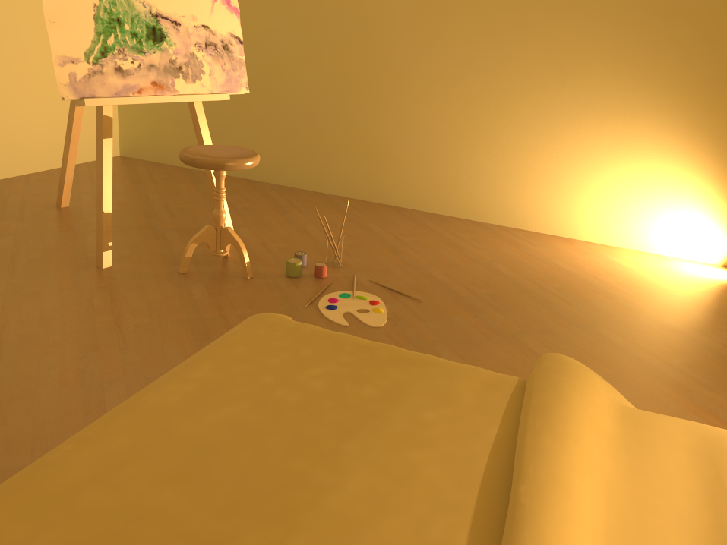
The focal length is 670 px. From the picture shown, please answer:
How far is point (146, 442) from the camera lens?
3.84 feet

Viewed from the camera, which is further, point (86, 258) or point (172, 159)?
point (172, 159)

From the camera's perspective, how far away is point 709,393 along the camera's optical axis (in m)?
2.41

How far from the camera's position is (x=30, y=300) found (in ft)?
8.76

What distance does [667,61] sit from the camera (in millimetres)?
3678

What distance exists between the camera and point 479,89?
13.5 feet

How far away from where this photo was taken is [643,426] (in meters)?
1.35

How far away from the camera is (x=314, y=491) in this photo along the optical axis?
3.56 ft

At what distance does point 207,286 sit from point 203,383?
1630 mm

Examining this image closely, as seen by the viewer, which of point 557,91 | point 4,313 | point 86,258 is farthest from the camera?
point 557,91

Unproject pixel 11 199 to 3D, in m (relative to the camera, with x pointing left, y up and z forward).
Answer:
(2.05, 0.43, 3.94)

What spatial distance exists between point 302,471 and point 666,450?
2.29 ft

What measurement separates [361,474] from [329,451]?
0.28 feet

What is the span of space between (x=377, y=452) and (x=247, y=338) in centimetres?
50

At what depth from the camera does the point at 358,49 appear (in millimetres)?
4317

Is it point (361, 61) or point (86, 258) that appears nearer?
point (86, 258)

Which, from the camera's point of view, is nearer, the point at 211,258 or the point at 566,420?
the point at 566,420

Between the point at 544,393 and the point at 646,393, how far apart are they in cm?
124

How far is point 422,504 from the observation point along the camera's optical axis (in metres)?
1.08

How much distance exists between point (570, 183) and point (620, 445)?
3.01 metres

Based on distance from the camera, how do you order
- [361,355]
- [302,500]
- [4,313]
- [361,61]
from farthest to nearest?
[361,61], [4,313], [361,355], [302,500]

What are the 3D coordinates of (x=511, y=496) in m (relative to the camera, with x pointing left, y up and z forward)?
(-0.23, -0.34, 1.02)

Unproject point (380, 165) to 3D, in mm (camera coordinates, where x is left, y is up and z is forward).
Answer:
(-112, 712, 4494)
